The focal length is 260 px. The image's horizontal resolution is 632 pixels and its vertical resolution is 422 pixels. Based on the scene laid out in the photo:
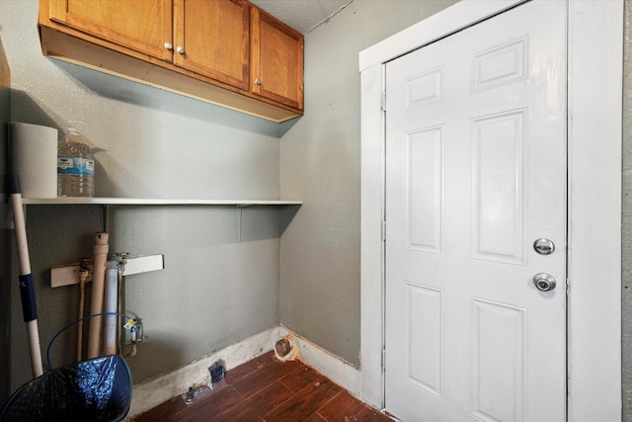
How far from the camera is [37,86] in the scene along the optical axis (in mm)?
1138

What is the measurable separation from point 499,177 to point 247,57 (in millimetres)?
1467

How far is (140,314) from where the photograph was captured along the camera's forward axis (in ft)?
4.67

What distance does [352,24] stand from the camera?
1.57m

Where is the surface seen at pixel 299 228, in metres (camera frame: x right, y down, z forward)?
(-0.12, 0.13, 1.91)

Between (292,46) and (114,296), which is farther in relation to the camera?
(292,46)

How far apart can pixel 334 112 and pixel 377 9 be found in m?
0.59

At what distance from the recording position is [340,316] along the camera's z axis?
1.66m

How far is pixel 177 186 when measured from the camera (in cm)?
154

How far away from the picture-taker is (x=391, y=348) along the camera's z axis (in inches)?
55.7

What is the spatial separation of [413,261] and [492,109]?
0.77 meters

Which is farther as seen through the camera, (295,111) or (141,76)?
(295,111)

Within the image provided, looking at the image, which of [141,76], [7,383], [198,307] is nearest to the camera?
[7,383]

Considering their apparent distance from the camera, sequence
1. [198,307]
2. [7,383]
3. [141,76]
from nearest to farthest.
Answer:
[7,383] < [141,76] < [198,307]

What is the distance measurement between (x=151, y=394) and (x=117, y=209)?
1.05 metres

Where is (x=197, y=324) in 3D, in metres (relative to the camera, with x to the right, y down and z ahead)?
(-0.76, 0.72, 1.63)

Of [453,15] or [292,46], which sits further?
[292,46]

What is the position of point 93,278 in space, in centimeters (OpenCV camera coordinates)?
(-106, 32, 121)

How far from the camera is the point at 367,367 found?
149 centimetres

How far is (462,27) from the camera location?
1.13 meters

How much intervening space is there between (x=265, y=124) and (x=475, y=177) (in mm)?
1463

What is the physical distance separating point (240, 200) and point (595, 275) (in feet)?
5.52

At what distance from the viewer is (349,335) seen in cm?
161
